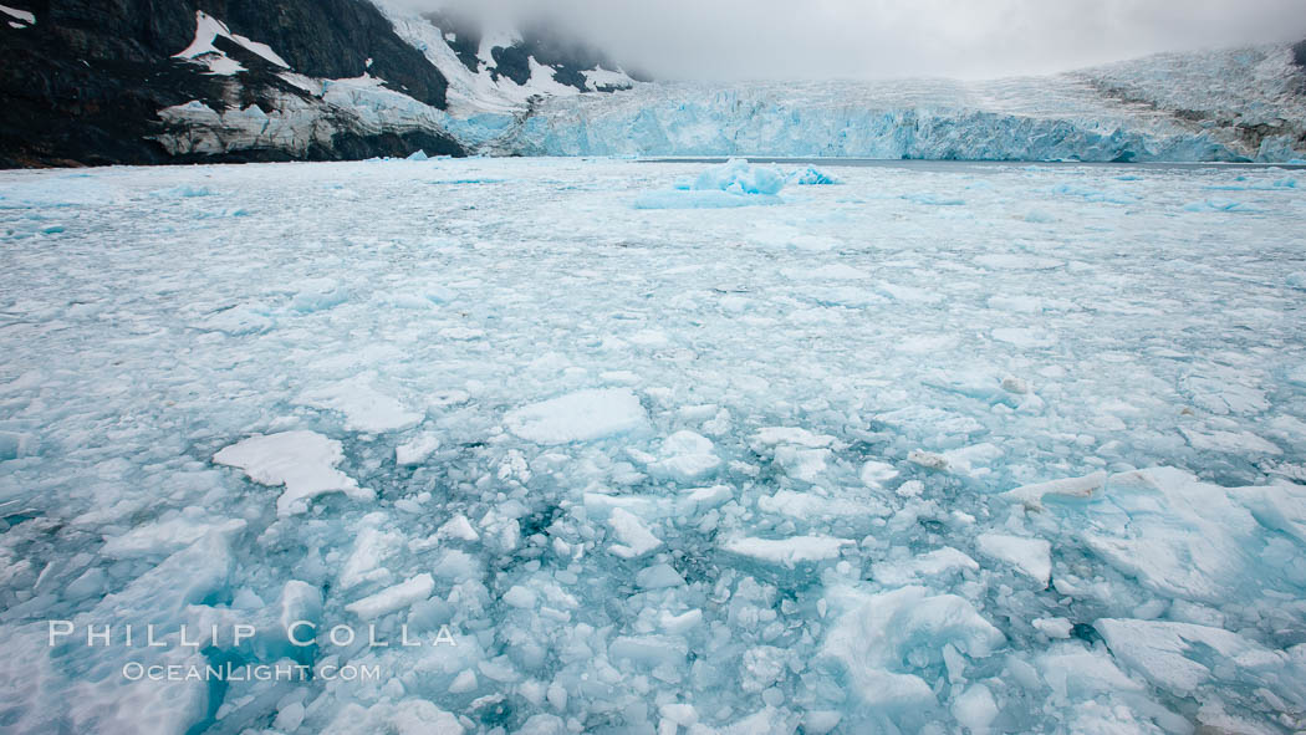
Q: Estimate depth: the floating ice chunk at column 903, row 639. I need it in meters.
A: 3.343 meters
